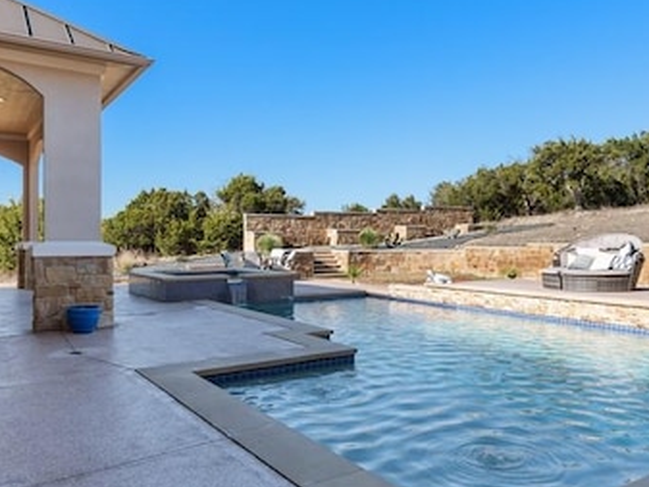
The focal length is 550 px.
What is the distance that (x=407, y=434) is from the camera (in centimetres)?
426

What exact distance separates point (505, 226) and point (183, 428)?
2258cm

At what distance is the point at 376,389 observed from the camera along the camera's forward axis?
5.45 metres

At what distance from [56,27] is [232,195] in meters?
24.4

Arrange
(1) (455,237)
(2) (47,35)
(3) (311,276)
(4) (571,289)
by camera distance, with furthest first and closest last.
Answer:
(1) (455,237) → (3) (311,276) → (4) (571,289) → (2) (47,35)

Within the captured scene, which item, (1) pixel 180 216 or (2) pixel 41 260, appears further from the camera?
(1) pixel 180 216

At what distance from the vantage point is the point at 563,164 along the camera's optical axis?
3043 cm

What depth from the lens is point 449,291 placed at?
1202 cm

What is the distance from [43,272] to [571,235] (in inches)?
593

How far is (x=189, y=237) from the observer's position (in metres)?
27.0

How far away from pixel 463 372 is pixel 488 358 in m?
0.82

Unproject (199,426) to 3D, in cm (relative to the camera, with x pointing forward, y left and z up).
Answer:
(371, 82, -122)

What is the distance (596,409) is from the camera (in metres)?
4.81

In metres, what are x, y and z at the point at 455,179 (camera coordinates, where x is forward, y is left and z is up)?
(40.79, -9.81, 4.69)

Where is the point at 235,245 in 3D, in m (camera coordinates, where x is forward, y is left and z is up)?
(27.48, 4.28, -0.12)

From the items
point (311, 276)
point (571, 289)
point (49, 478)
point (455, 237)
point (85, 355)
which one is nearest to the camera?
point (49, 478)

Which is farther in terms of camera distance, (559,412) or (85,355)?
(85,355)

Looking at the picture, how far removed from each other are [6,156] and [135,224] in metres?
14.7

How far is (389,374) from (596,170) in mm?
28718

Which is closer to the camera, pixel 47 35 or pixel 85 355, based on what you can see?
pixel 85 355

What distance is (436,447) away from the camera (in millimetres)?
3977

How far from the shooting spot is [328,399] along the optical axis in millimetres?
5102

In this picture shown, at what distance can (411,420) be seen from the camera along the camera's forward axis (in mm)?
4572
